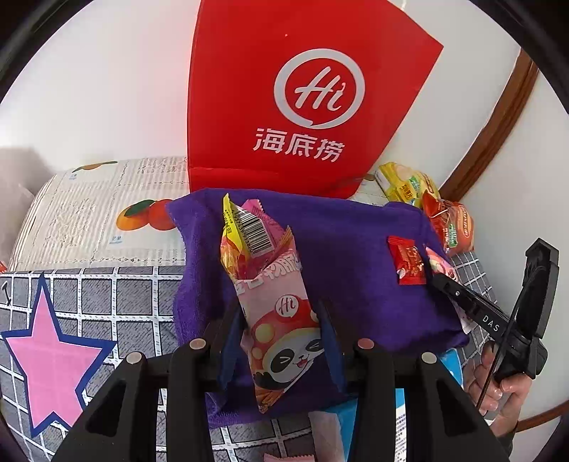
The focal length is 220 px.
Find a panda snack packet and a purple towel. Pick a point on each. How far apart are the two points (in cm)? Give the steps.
Panda snack packet: at (281, 344), depth ≈ 10.1 cm
Purple towel: at (340, 238), depth ≈ 26.4 cm
Offset in the image plane ≈ 9.5 cm
Depth offset = 26.4 − 10.1 = 16.3 cm
Total distance = √(offset in the image plane² + depth offset²) = √(9.5² + 16.3²) = 18.9 cm
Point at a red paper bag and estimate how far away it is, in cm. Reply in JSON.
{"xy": [301, 90], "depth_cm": 15.4}
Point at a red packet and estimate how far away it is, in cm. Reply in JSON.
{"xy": [409, 267], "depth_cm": 25.3}
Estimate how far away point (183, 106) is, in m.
0.230
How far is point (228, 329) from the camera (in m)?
0.086
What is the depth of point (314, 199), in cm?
24.8
